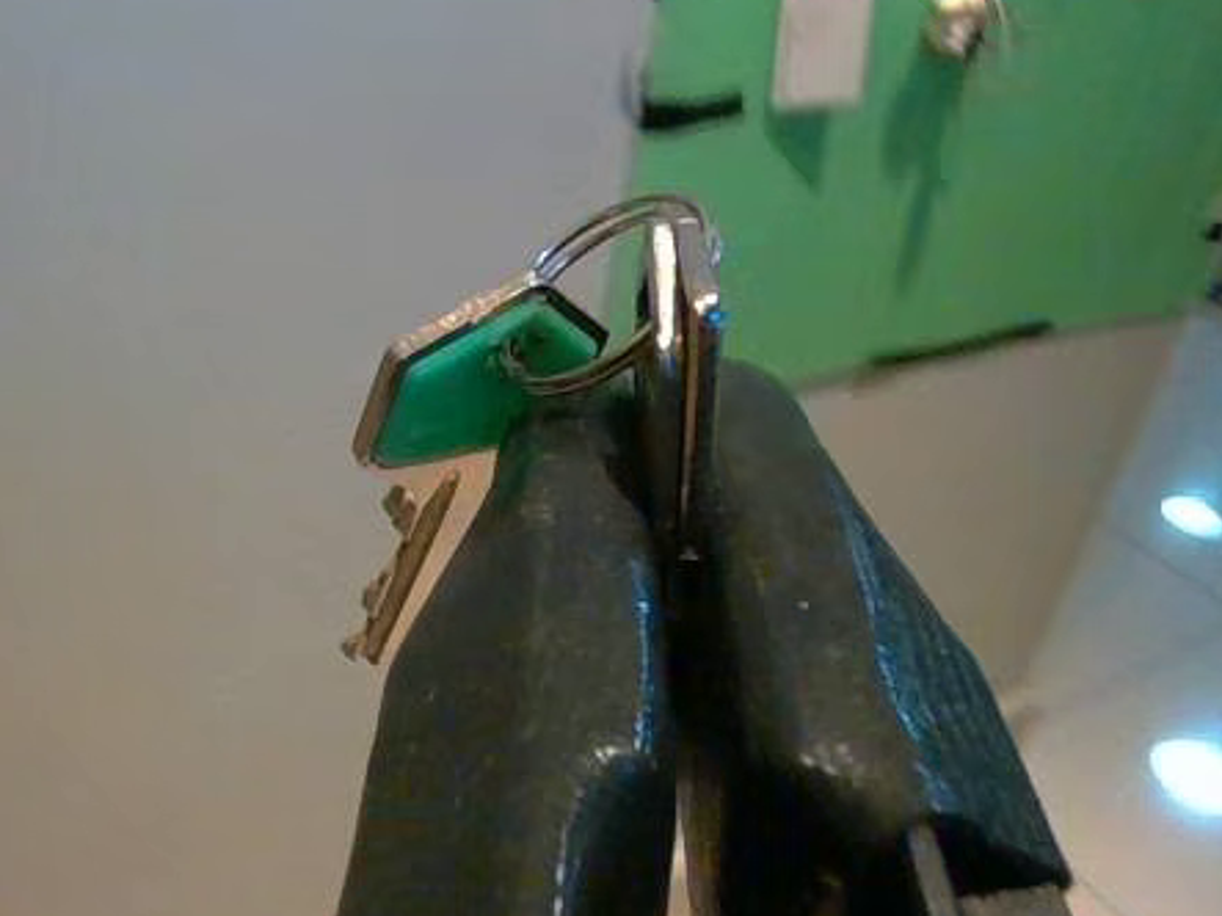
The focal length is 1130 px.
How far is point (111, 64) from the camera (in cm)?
39.0
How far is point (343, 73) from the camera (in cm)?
43.2
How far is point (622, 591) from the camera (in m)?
0.07
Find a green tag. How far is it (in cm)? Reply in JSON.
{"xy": [442, 401], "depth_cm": 9.7}
